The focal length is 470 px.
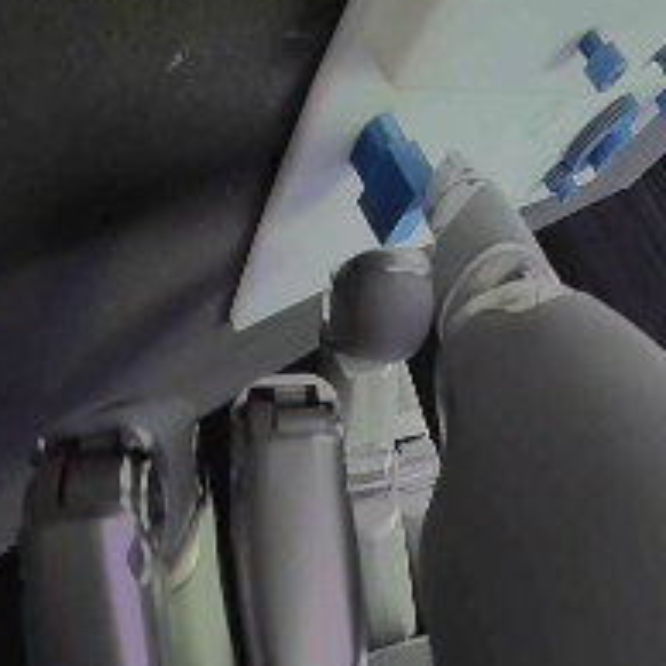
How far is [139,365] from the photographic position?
171 mm

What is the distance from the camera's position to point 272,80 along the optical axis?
107mm

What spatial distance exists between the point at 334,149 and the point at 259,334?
10.9 cm

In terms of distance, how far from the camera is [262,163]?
0.130 meters

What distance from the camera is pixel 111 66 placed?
8.0cm

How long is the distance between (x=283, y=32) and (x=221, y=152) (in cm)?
3.0

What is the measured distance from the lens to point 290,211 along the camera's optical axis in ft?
0.482

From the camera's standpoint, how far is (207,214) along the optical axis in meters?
0.133

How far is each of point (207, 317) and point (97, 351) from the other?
0.045m

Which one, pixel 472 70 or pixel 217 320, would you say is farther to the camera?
pixel 217 320

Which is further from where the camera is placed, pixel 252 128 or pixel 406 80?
pixel 252 128

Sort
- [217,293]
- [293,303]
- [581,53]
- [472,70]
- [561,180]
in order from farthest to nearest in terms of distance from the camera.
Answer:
[561,180]
[293,303]
[217,293]
[581,53]
[472,70]

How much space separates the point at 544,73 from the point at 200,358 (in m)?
0.162

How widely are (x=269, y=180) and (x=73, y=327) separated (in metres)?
0.067

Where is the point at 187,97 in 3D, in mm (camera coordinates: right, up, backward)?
(-33, 40, -97)

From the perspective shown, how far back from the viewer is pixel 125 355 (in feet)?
0.522

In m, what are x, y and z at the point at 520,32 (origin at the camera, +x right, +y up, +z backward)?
(0.043, 0.062, -0.101)

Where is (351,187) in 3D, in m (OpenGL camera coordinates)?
(0.005, 0.040, -0.156)

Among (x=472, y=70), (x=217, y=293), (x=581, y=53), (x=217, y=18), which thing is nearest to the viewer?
(x=217, y=18)

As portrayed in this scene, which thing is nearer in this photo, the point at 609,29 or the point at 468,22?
the point at 468,22

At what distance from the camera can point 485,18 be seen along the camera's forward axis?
9.0cm

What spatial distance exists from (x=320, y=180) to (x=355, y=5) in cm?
5.1

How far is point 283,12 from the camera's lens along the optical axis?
93 mm
